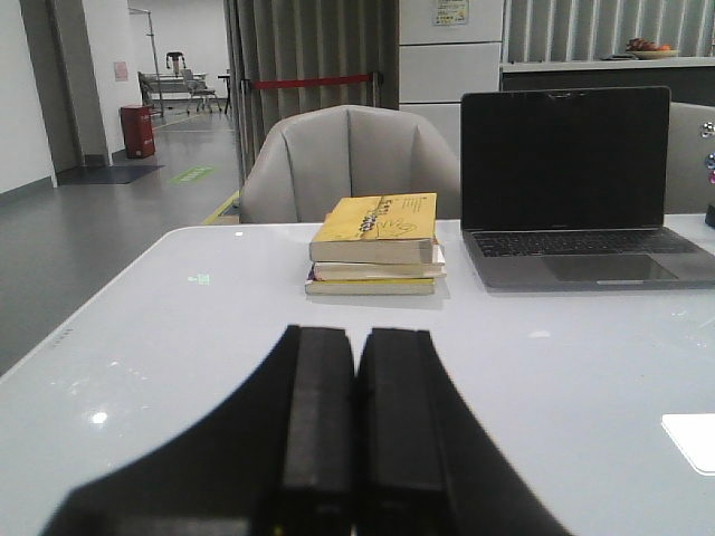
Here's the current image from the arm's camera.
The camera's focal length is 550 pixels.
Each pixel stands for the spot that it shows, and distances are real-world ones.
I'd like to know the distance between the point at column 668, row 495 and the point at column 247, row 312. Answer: 16.7 inches
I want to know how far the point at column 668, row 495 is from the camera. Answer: 13.6 inches
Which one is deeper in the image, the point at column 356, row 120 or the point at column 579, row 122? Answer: the point at column 356, row 120
